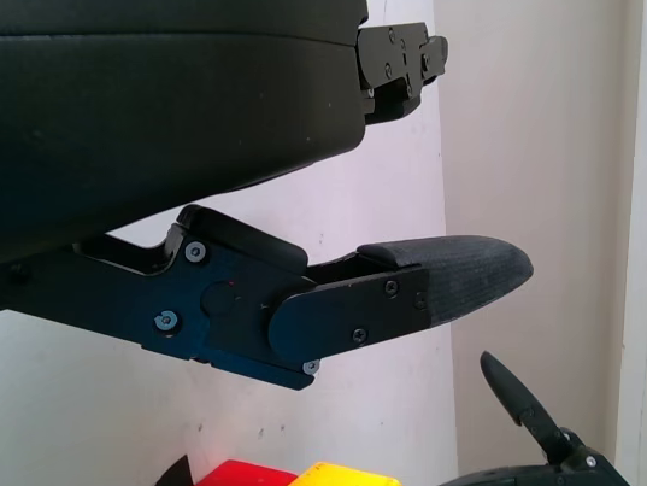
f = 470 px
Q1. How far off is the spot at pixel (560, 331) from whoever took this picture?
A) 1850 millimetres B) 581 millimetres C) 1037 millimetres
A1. B

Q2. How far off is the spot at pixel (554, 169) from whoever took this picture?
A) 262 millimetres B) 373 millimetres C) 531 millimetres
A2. C

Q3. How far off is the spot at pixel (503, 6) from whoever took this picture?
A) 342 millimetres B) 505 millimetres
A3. B

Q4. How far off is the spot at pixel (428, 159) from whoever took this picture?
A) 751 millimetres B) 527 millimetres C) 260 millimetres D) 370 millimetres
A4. B

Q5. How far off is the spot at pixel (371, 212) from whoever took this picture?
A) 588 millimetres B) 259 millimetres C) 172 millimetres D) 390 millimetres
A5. D

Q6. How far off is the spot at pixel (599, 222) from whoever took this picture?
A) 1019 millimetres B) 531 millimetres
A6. B

